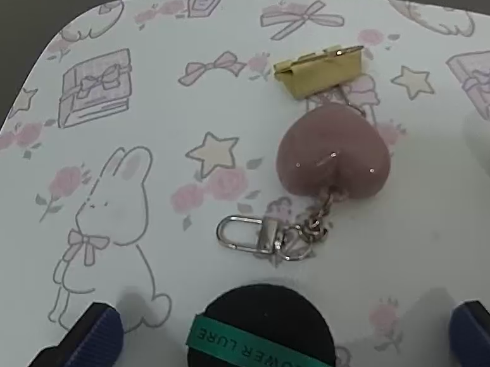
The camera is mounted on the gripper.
Edge to edge, how wide is the gold binder clip in meters?
=> 0.016 m.
Is the gold binder clip or is the mauve heart keychain the farther one from the camera?
=> The gold binder clip.
How far does the black round puff lie from the point of view of this shot in meters?
=> 0.092 m.
What's the length of the vector from the mauve heart keychain at x=332, y=157 to the gold binder clip at x=321, y=69 in meters?
=> 0.044 m.
